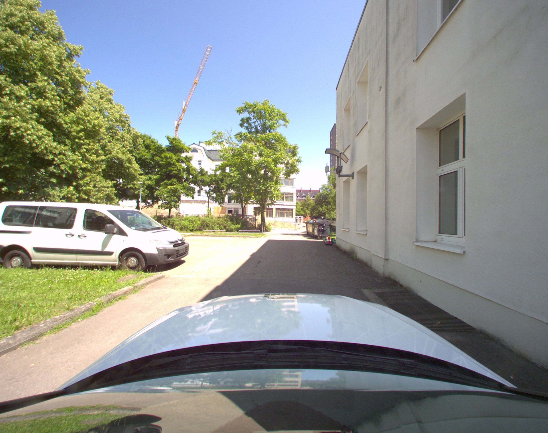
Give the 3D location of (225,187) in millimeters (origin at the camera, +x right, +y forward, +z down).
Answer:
(-5830, 22794, -3084)

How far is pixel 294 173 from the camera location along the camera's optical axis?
25426mm

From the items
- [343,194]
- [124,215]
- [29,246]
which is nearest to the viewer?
[29,246]

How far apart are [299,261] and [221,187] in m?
17.2

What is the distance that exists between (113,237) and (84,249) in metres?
0.77

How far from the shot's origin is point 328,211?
62300 mm

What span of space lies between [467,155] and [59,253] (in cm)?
901

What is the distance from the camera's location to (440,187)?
4.12 m

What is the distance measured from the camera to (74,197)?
11475mm

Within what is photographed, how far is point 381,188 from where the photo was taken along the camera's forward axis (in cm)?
540

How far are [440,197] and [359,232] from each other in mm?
3281

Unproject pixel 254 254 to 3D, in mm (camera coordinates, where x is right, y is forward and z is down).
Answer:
(-967, 8413, 1583)

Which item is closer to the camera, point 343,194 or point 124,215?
point 124,215

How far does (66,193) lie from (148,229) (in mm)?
9264

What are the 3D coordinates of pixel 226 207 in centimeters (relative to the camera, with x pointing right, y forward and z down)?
(-1386, 5562, -220)

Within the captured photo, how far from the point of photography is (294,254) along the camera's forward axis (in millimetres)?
8573

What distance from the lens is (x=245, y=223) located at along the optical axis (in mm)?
22684

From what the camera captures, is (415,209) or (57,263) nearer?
(415,209)

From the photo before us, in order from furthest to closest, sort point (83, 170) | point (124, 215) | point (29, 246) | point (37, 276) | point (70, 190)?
1. point (83, 170)
2. point (70, 190)
3. point (124, 215)
4. point (29, 246)
5. point (37, 276)

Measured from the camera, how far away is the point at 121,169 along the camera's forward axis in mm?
19516

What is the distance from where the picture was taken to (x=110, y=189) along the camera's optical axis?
1433 cm

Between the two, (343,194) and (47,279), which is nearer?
(47,279)

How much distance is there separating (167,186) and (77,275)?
20629mm
